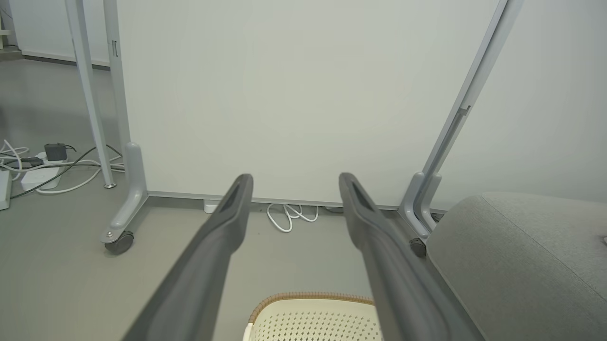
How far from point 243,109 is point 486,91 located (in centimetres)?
76.9

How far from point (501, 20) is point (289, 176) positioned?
0.79 metres

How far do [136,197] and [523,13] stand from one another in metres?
1.26

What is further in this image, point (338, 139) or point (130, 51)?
point (338, 139)

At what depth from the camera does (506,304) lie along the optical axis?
429 millimetres

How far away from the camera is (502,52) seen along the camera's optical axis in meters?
0.68

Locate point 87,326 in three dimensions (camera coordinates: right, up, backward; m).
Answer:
(-0.451, -0.339, -0.449)

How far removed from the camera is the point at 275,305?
430 millimetres

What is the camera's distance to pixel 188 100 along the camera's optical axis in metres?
0.62

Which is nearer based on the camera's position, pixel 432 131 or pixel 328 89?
pixel 328 89

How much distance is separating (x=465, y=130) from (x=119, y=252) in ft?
3.72

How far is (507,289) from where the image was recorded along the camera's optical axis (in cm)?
43.4

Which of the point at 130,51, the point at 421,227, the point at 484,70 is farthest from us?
the point at 421,227

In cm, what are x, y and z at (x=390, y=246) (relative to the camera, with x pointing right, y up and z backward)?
(2.3, -2.3, -6.2)

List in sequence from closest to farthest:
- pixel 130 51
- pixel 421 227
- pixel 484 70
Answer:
pixel 130 51, pixel 484 70, pixel 421 227

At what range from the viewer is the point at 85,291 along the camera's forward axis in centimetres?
50.8

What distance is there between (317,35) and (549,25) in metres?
0.71

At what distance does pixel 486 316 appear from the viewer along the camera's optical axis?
0.46 m

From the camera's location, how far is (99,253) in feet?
1.97

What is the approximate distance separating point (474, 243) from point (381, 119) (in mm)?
414

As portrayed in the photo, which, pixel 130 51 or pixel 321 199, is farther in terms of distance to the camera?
pixel 321 199

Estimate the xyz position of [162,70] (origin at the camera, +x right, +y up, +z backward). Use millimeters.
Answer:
(-361, 238, -581)

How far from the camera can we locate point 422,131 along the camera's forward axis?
77.7 centimetres
